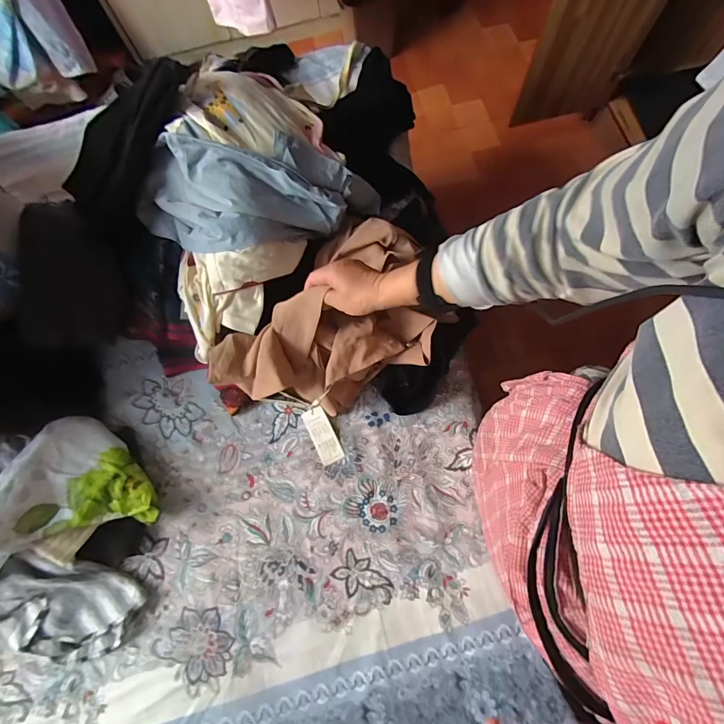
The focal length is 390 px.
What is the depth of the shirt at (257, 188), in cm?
62.0
